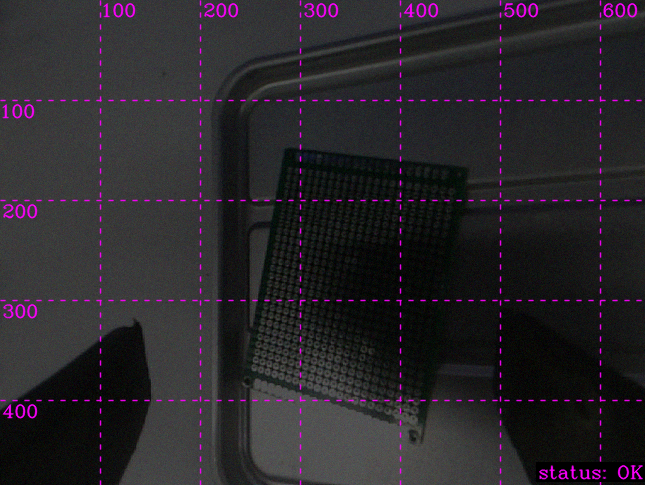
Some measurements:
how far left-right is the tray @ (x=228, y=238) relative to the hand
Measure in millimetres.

Left: 32 mm.

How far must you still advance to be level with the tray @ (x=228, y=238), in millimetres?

Approximately 70 mm.

